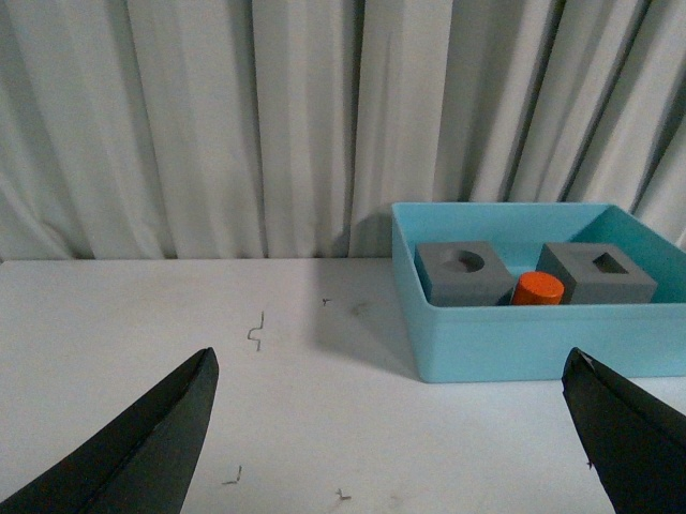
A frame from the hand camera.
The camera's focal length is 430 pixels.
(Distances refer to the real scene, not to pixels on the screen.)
### How distant is the point at (208, 393) from the point at (236, 310)? A rough figure will do.
Approximately 46 centimeters

### Distance from the point at (392, 242) to the point at (301, 199)? A rough figure will do.
Approximately 14 centimeters

### How far away from the viewer does the point at (124, 423) sit? A rough figure will do.
Approximately 7 centimeters

### depth from camera for the point at (392, 242)
A rough figure will do.
Approximately 58 centimeters

### Under 35 centimeters from the camera, the point at (301, 199)? Return a boolean.
False

### I'd like to know which is nearer the camera: the point at (236, 310) or the point at (638, 406).
The point at (638, 406)

### Estimate how far from the lens the point at (215, 56) is. A rough figure will do.
Approximately 48 centimeters

### Distance of the point at (208, 393) from the lens? A rough figure will do.
Approximately 10 centimeters

